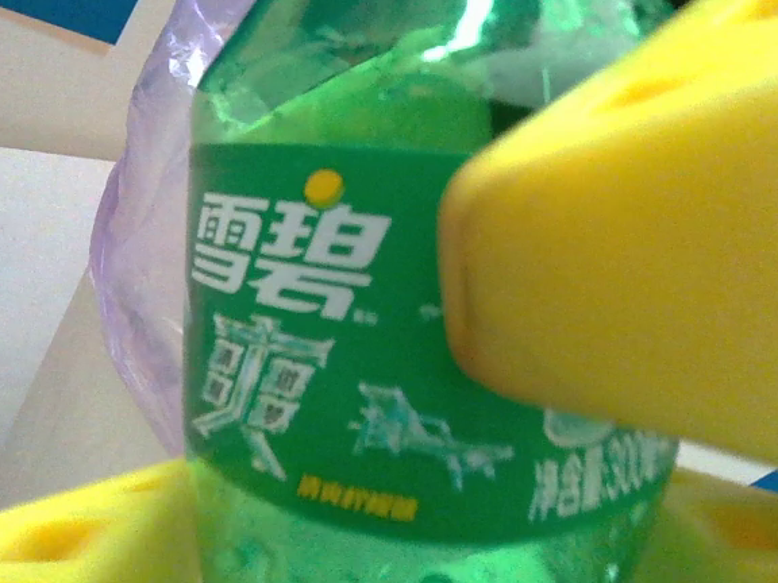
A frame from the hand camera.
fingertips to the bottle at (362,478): 1.4 in
